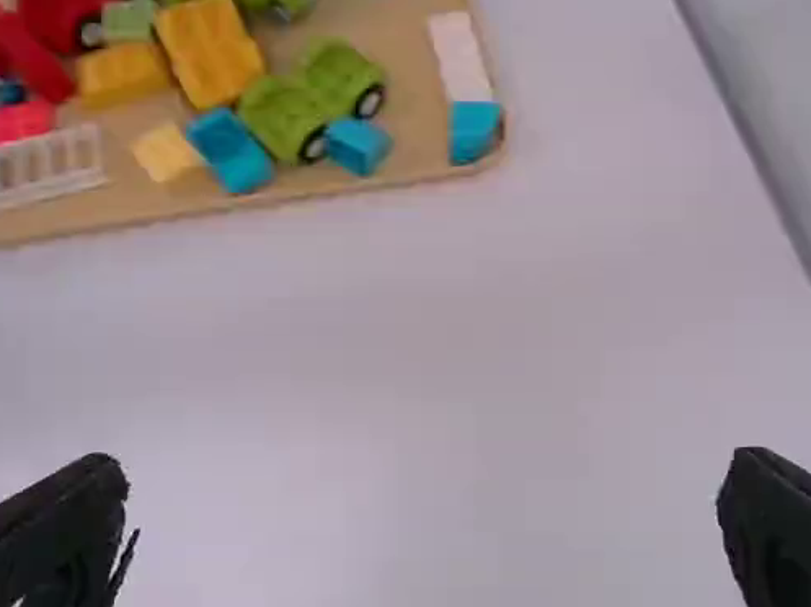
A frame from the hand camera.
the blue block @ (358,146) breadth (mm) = 38
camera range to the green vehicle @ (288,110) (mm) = 419
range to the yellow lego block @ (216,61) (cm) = 43.3
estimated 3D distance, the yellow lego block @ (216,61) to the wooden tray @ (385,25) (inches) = 5.1
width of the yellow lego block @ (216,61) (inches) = 2.2
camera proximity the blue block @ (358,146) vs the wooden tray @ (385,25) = blue block
